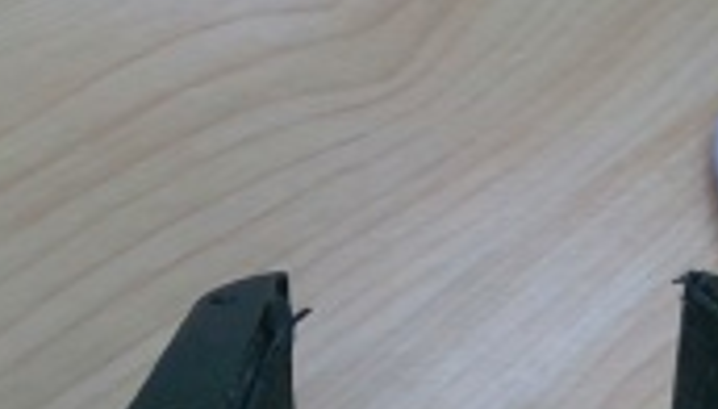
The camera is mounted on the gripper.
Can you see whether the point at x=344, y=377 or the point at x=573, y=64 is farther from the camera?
Of the pair the point at x=344, y=377 and the point at x=573, y=64, the one farther out is the point at x=573, y=64.

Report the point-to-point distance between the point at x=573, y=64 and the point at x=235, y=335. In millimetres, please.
The point at x=573, y=64 and the point at x=235, y=335 sit about 144 millimetres from each other.

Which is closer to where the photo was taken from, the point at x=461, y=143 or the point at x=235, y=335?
Between the point at x=461, y=143 and the point at x=235, y=335, the one more in the foreground is the point at x=235, y=335.

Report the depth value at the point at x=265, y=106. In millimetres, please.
Looking through the camera, the point at x=265, y=106 is about 199 millimetres away.

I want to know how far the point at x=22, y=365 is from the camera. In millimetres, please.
The distance from the camera to the point at x=22, y=365 comes out to 163 millimetres.

